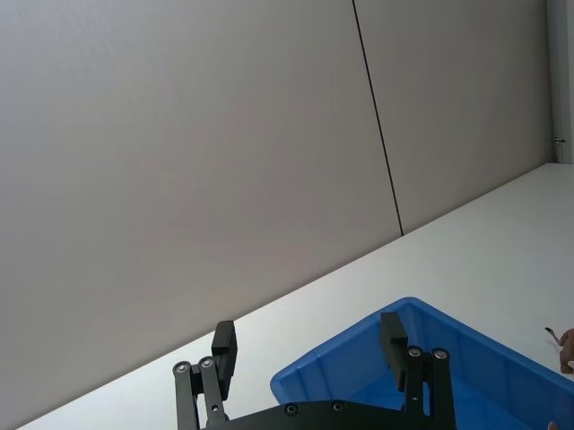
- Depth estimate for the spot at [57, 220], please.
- Estimated at 17.6 in.
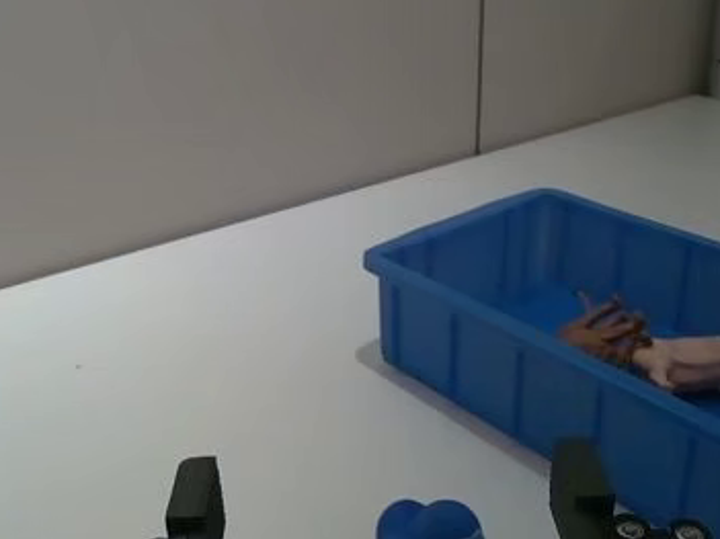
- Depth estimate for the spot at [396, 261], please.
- Estimated at 19.3 in.
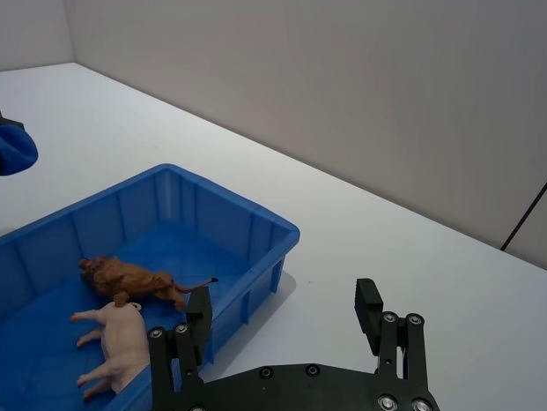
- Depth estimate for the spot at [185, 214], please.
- Estimated at 15.6 in.
